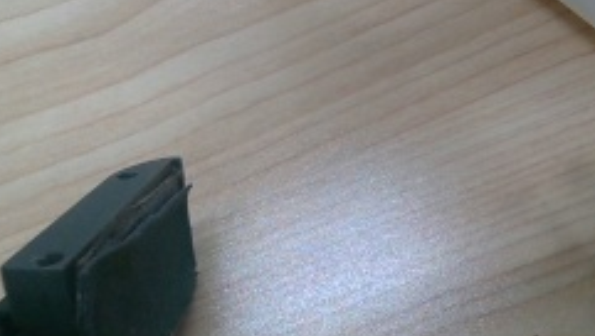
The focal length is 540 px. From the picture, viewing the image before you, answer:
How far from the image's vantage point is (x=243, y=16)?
17.3cm

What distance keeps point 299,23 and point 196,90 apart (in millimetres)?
38

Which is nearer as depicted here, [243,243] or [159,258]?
[159,258]

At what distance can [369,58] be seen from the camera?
0.528 feet

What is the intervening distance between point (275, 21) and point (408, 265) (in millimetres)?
87

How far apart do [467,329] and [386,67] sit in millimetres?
79

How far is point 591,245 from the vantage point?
0.415ft

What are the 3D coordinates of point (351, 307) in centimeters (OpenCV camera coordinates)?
(1.3, 3.3, 12.6)

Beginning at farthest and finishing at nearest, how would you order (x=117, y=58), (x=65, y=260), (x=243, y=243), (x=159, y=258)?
(x=117, y=58)
(x=243, y=243)
(x=159, y=258)
(x=65, y=260)

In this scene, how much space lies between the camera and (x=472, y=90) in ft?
0.500

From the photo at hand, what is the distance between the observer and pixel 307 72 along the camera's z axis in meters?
0.160

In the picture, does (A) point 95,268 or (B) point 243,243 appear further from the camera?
(B) point 243,243

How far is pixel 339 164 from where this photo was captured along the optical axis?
14.4 cm

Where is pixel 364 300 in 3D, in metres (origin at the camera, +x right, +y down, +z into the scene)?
(0.016, 0.032, 0.126)

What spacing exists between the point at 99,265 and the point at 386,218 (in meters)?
0.078

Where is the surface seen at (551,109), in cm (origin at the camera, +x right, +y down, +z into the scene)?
(7.3, -1.7, 14.7)

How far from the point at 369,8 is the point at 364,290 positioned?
0.090 metres

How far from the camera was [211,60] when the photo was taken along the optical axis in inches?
6.52

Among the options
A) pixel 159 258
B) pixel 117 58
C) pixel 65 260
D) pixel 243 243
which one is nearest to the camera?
pixel 65 260

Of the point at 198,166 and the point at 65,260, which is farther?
the point at 198,166

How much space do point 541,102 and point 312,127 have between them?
0.217 feet

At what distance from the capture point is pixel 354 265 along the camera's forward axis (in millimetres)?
131

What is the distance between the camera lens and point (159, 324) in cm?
9.3
